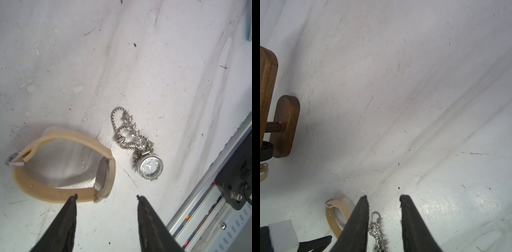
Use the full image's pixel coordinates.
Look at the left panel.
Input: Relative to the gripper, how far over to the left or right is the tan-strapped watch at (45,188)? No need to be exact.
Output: Left: 5 centimeters.
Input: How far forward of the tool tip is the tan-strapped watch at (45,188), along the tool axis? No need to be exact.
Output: ~2 centimeters.
